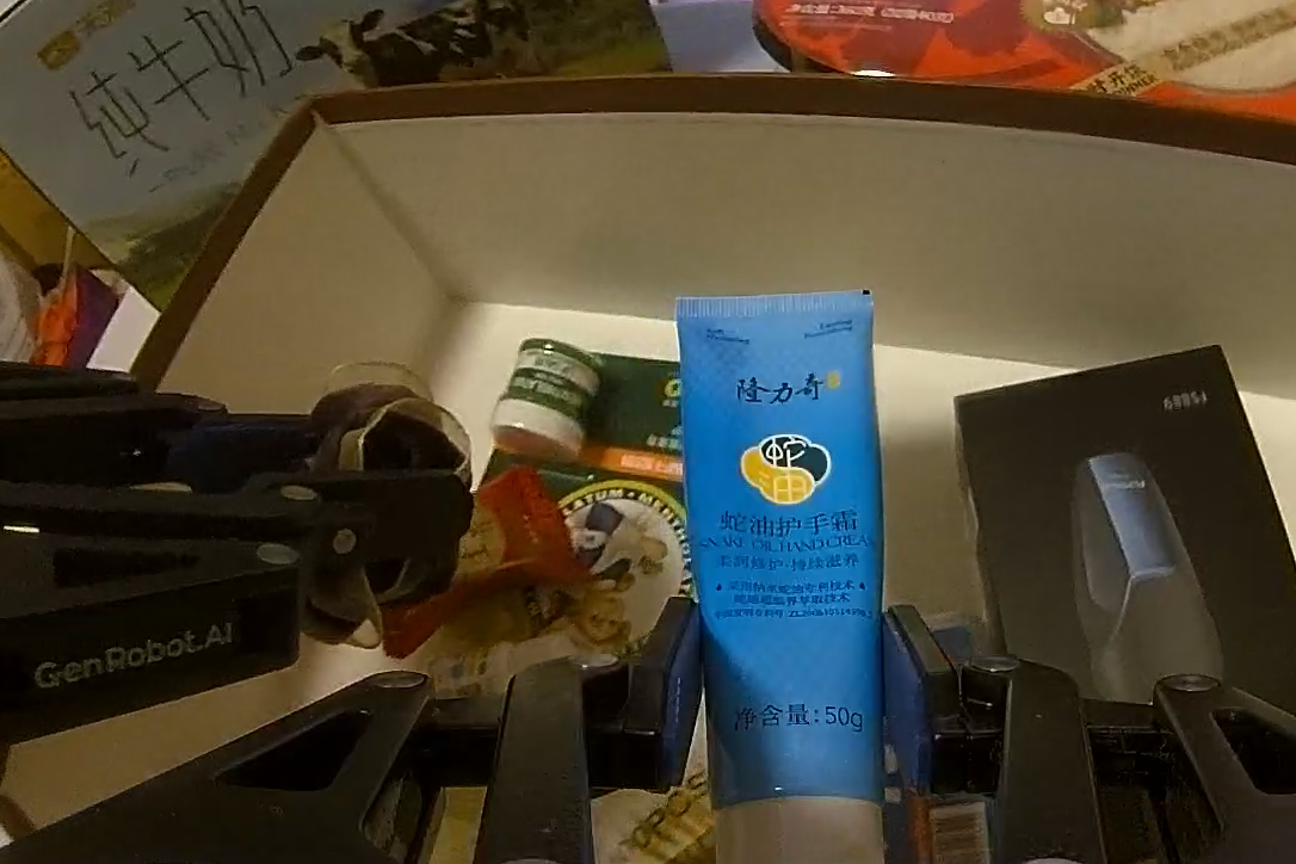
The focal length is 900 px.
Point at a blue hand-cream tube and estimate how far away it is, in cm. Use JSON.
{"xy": [776, 374], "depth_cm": 16.3}
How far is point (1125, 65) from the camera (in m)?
0.222
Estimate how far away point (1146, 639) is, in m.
0.188
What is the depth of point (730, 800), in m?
0.125
